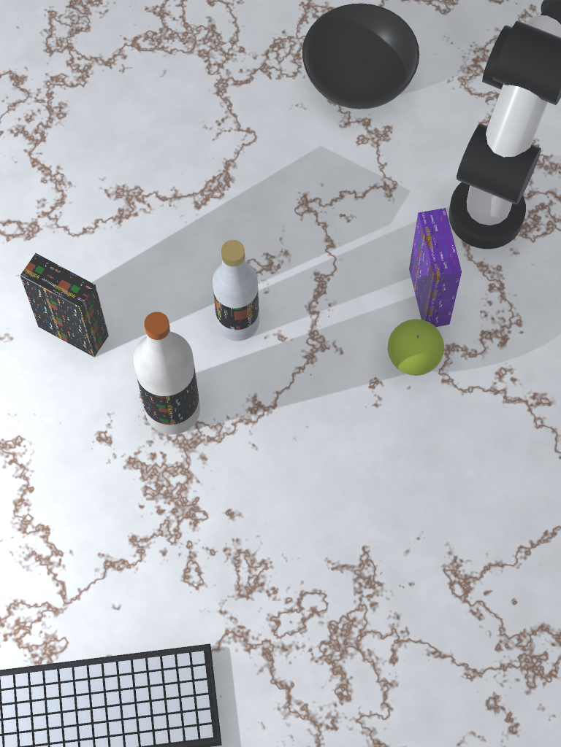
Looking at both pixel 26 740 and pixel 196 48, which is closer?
pixel 26 740

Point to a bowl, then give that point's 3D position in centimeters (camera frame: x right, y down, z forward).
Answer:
[360,55], at (11.9, -47.5, 249.6)

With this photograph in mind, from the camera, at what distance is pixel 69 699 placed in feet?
7.010

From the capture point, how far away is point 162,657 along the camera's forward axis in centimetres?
215.6

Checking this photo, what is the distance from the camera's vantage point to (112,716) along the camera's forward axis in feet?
6.983

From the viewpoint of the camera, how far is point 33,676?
214.7 cm

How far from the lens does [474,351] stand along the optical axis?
232.7 cm

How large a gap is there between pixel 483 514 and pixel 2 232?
0.792 meters

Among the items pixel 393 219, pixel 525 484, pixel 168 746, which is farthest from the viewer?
pixel 393 219

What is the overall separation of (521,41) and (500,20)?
0.404m

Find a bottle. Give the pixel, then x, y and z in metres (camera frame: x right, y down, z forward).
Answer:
(236, 294), at (-0.058, -0.104, 2.195)

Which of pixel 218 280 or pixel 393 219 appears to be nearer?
pixel 218 280

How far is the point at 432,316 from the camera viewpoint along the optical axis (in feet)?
7.545

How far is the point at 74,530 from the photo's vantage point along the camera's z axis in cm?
223.5

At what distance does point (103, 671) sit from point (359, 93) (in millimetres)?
927

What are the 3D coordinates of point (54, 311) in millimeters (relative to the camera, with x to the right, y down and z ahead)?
(-303, -84, 2236)

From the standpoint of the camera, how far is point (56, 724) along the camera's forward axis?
6.972 feet

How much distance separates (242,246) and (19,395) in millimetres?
406

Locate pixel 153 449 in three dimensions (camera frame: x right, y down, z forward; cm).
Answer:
(-17.4, 10.3, 227.7)
